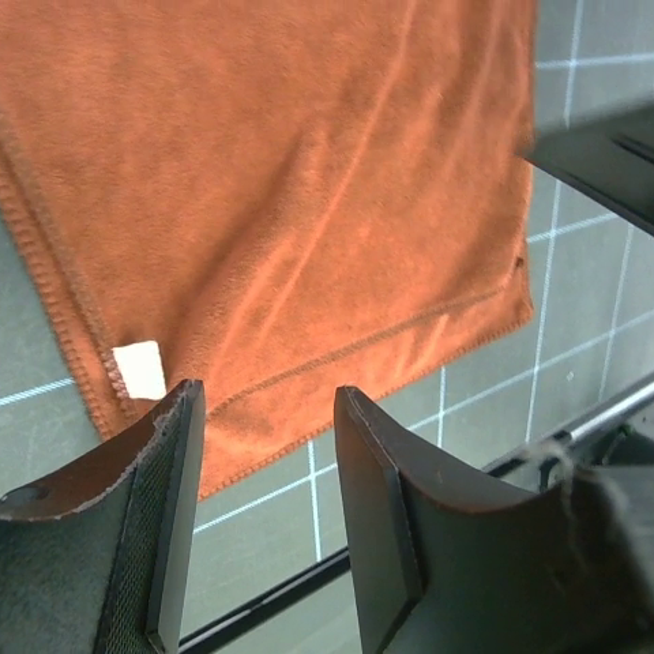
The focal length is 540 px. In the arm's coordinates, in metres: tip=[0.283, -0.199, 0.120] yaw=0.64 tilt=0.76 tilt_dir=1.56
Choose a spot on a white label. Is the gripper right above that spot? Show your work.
White label: pixel (138, 360)
Spot straight below the gripper: (148, 309)
Error right in the picture ≈ -0.009 m
Error up in the picture ≈ -0.019 m
Picture right, in the arm's axes = (cos(yaw), sin(yaw)) = (cos(0.64), sin(0.64)) = (0.802, 0.597)
Picture up, in the arm's axes = (-sin(yaw), cos(yaw)) = (-0.597, 0.802)
Move = error right × picture right + error up × picture up = -0.009 × (0.802, 0.597) + (-0.019) × (-0.597, 0.802) = (0.004, -0.021) m
Goal = tip + move = (0.283, -0.199) + (0.004, -0.021) = (0.287, -0.220) m
Length of the move = √(0.004² + (-0.021)²) = 0.021 m
Lined up (within 0.02 m)? 0.021 ≥ 0.02, so no
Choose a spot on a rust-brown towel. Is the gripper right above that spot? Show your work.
Rust-brown towel: pixel (277, 190)
Spot straight below the gripper: (148, 309)
Error right in the picture ≈ 0.063 m
Error up in the picture ≈ 0.051 m
Picture right, in the arm's axes = (cos(yaw), sin(yaw)) = (cos(0.64), sin(0.64)) = (0.802, 0.597)
Picture up, in the arm's axes = (-sin(yaw), cos(yaw)) = (-0.597, 0.802)
Move = error right × picture right + error up × picture up = 0.063 × (0.802, 0.597) + 0.051 × (-0.597, 0.802) = (0.020, 0.079) m
Goal = tip + move = (0.283, -0.199) + (0.020, 0.079) = (0.303, -0.120) m
Length of the move = √(0.020² + 0.079²) = 0.081 m
Lined up (within 0.02 m)? 0.081 ≥ 0.02, so no
